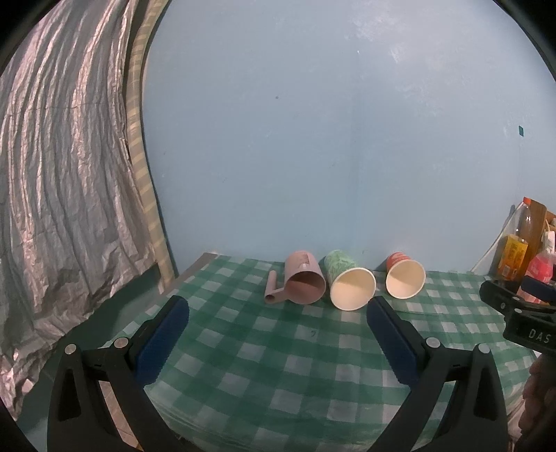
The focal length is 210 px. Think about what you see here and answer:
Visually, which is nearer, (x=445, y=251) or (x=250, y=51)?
(x=250, y=51)

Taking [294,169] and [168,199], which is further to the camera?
[168,199]

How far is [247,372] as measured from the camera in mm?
237

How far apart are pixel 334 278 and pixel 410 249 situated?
0.256 meters

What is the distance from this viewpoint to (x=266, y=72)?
1.243ft

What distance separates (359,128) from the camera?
38.8 centimetres

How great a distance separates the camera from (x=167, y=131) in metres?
0.472

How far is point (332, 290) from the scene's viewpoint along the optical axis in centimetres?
34.4

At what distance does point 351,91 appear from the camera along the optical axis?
0.361 m

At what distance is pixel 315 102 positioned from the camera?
0.387 m

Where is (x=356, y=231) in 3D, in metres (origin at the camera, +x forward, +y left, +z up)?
(0.468, -0.185, 0.007)

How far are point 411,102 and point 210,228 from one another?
1.925 feet

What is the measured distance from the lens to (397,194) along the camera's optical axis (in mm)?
419

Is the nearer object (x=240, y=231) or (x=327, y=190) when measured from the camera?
(x=327, y=190)

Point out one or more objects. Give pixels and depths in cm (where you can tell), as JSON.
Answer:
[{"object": "silver curtain", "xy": [63, 209]}, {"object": "red paper cup", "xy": [405, 276], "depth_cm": 39.4}, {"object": "pink handled cup", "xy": [304, 283], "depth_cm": 41.7}, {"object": "green paper cup", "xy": [349, 285]}, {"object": "green checked table", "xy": [278, 351], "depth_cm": 27.4}]

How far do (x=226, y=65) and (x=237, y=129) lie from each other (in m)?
0.178

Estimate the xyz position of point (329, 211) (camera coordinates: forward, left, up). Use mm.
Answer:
(466, -118, 50)

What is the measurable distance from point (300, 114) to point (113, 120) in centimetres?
48.0
